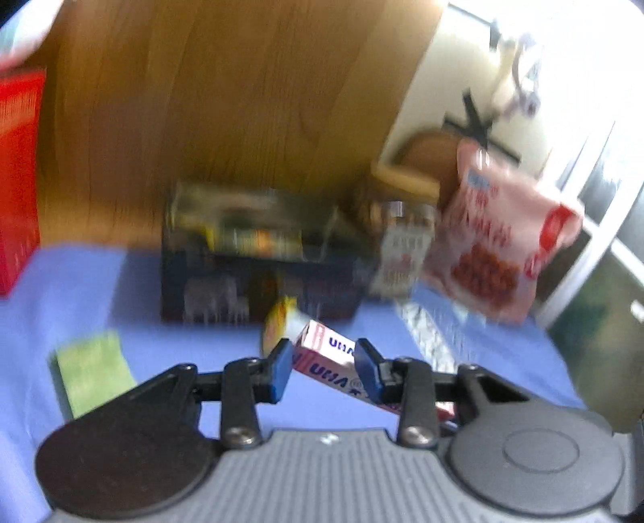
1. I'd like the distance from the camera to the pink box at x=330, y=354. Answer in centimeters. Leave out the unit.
14.4
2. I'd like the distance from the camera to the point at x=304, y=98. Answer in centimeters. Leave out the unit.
27.8
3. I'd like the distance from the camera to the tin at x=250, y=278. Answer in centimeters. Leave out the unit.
23.0
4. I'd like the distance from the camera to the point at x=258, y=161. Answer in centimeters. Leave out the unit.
31.2
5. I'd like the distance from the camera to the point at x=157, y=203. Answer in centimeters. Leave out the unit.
29.3
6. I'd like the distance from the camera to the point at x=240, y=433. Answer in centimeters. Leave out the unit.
6.2
